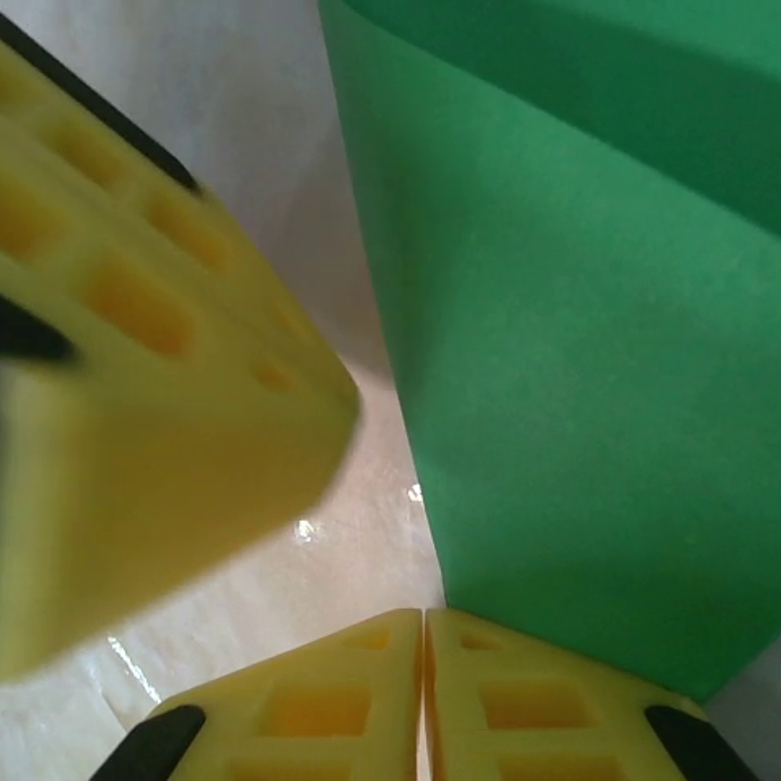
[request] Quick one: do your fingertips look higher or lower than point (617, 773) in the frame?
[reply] higher
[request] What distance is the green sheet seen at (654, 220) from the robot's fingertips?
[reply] 0.064 m
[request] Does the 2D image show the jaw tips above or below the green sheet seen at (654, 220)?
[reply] below
